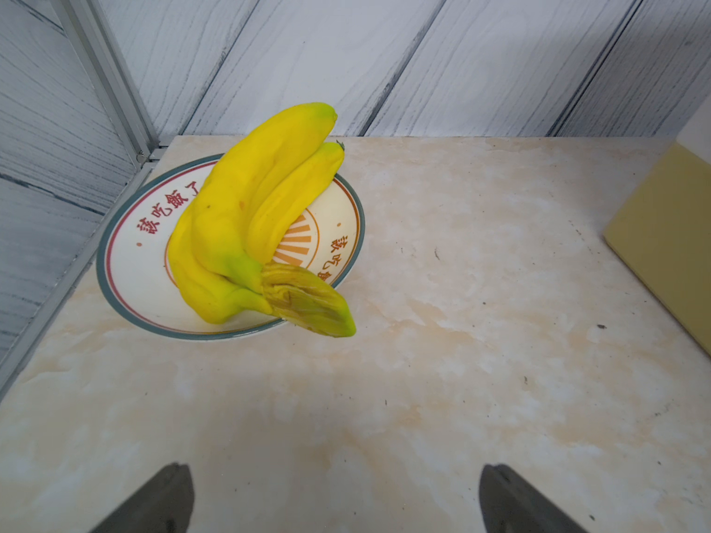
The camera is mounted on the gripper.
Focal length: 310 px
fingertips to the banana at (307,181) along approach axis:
19 centimetres
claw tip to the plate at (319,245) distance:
18 centimetres
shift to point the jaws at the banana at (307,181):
left: 1 centimetre and up: 5 centimetres
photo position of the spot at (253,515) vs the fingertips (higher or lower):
lower
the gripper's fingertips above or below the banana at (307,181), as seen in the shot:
below
